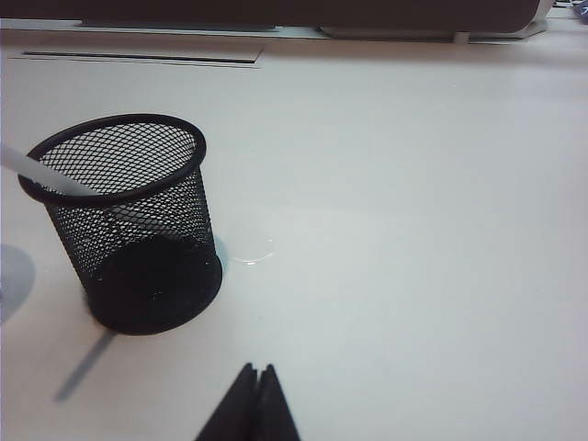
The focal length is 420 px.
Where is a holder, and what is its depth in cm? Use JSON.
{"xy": [129, 230], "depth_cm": 20.8}
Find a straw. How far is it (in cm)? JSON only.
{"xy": [36, 175], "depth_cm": 16.8}
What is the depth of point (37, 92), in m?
0.535
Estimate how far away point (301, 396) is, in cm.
21.6
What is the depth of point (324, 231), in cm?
32.0
